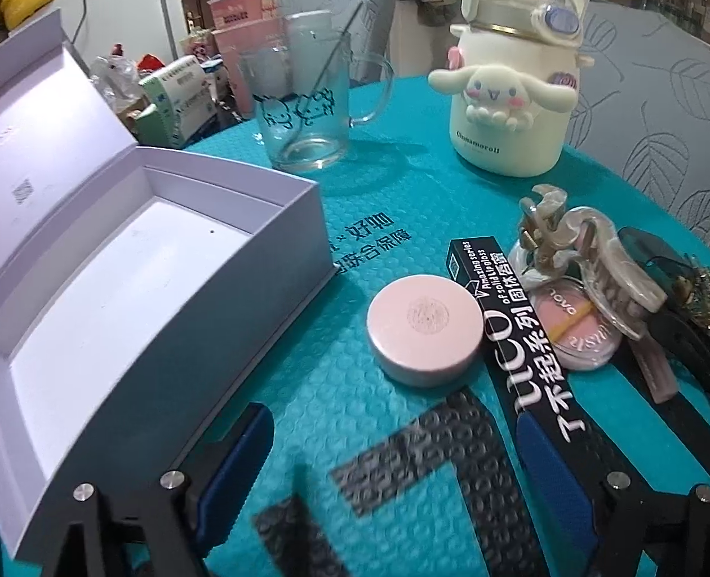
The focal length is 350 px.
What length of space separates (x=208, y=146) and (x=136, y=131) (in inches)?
4.49

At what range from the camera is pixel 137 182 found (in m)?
0.261

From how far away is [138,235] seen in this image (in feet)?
0.801

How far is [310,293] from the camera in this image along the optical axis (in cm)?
18.1

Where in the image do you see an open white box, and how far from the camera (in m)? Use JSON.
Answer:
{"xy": [129, 292], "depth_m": 0.203}

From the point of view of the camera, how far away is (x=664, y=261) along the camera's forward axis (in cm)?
13.2

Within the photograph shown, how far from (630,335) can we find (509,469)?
0.083 meters

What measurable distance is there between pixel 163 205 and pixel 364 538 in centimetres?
28.9

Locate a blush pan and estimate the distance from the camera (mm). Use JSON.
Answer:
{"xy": [585, 334], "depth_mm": 135}

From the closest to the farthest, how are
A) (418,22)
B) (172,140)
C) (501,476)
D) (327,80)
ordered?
(501,476)
(327,80)
(172,140)
(418,22)

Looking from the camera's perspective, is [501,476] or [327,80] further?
[327,80]

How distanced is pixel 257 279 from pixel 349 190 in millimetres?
131

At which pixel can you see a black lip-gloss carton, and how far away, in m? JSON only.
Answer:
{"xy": [506, 337], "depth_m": 0.133}

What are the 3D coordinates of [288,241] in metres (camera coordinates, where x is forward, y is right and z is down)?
(0.151, -0.030, -0.021)

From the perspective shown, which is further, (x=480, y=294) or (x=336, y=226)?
(x=336, y=226)

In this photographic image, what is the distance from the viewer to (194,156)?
20.5 centimetres

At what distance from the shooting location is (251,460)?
89mm

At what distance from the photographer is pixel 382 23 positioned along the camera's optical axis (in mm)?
446

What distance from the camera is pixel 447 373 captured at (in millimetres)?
130

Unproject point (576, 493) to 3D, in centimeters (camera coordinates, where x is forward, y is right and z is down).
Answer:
(5.7, 5.1, 4.8)

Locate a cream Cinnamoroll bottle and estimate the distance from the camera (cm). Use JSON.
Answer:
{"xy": [512, 78], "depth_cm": 16.9}

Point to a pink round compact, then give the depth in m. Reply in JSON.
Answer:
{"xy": [425, 328], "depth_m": 0.138}

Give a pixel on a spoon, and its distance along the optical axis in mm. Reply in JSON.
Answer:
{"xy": [324, 68], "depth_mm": 209}
